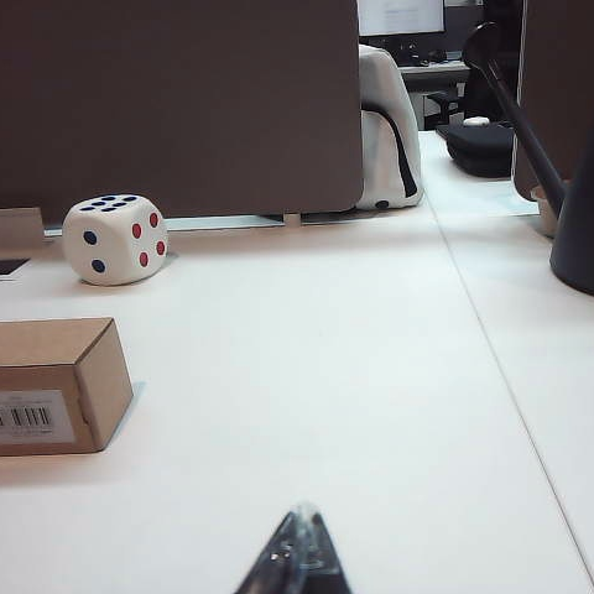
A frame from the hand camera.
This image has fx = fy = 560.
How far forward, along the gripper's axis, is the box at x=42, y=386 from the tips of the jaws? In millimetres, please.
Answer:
202 mm
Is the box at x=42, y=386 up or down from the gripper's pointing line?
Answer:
down
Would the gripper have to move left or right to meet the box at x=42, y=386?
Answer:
left
